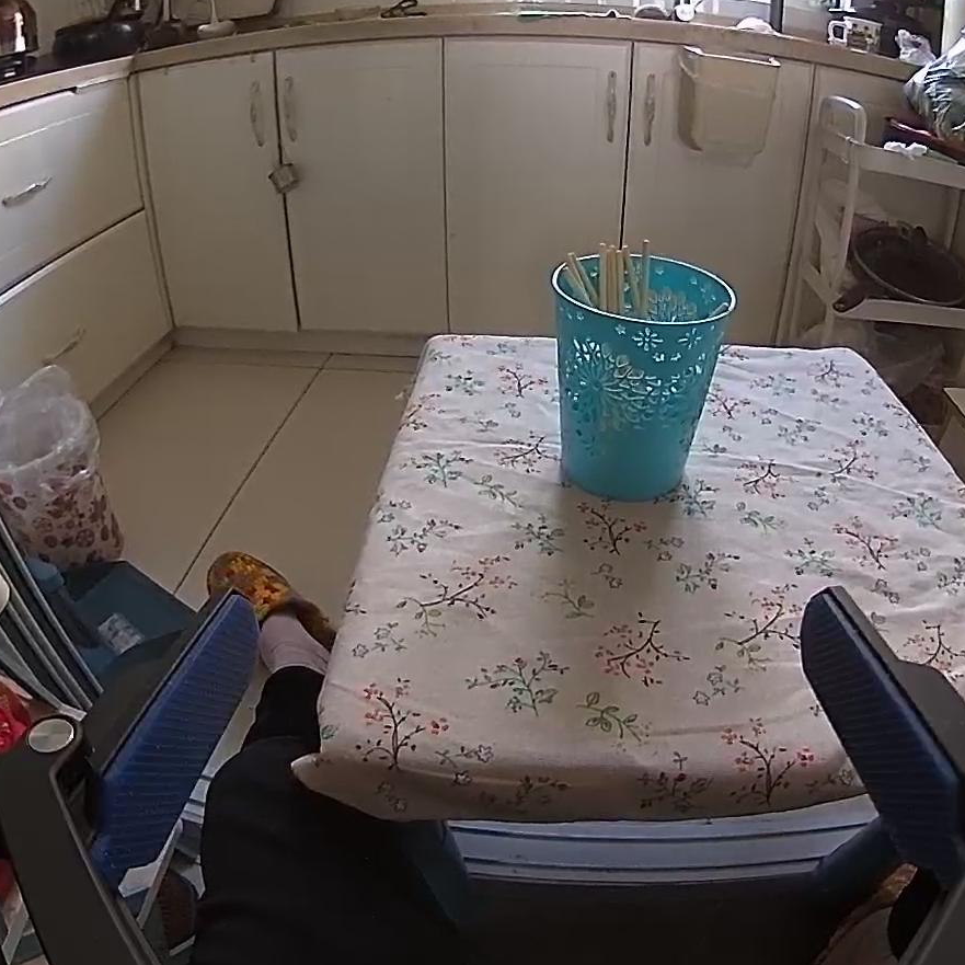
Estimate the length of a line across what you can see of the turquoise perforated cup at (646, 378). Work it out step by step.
Physical size ≈ 11.1 cm
Edges: (559, 383), (711, 375)
Apparent size = √((711 - 559)² + (383 - 375)²) = 152 px
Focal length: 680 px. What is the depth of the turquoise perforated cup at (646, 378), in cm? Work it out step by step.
Depth = focal length × physical size / apparent size = 680 × 11.1 / 152 = 49.7 cm
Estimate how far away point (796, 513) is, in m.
0.507
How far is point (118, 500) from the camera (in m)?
1.140
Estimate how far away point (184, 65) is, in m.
1.233
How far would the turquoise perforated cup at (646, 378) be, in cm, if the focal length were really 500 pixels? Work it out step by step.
Depth = focal length × physical size / apparent size = 500 × 11.1 / 152 = 36.5 cm
